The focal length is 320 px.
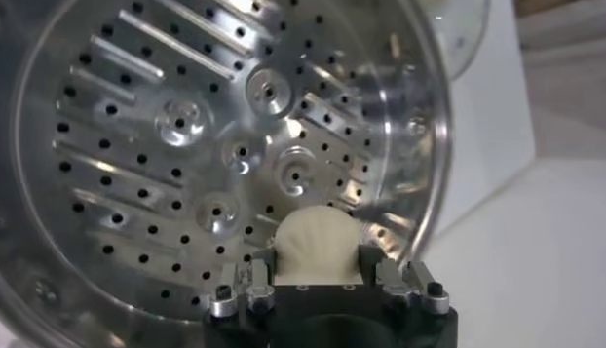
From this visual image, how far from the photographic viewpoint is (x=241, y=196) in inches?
10.11

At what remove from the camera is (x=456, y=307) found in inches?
17.17

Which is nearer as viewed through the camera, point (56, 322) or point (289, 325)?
point (289, 325)

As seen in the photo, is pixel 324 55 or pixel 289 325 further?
pixel 324 55

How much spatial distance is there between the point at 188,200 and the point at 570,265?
493 millimetres

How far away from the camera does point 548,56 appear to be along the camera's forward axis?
102.1 cm

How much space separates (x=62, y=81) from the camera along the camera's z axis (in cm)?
19.8

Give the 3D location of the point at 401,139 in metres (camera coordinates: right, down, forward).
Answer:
(0.087, -0.030, 0.283)

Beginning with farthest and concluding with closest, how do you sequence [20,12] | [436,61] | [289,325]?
1. [436,61]
2. [20,12]
3. [289,325]

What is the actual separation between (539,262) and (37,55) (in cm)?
58.7

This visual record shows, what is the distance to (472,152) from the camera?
57.6 cm

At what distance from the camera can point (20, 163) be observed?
192 mm

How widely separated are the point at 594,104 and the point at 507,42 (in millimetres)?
360

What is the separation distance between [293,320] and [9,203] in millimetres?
185

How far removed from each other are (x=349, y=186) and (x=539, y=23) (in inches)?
48.98

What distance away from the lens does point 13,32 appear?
0.175 meters

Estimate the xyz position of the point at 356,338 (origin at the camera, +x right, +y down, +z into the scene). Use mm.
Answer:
(21, 65, 125)

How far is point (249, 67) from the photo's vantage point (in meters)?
0.250

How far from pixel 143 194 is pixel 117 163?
28 millimetres

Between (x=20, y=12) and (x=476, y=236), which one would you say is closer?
(x=20, y=12)

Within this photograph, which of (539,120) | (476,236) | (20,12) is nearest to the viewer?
(20,12)

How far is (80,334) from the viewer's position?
7.38 inches

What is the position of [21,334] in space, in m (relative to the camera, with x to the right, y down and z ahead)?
(-0.145, 0.083, 0.162)
